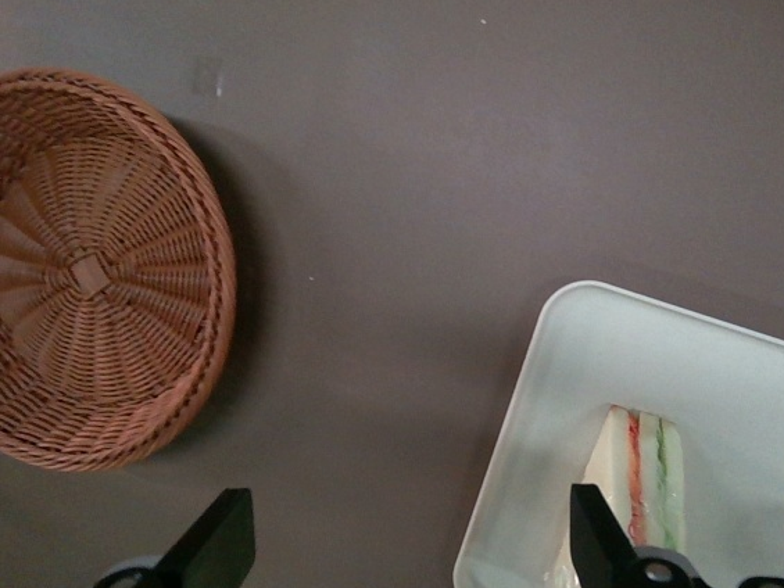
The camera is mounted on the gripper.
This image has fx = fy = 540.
> Where in the image can you see the wedge? If it isn't there, say "can't see it".
(630, 491)
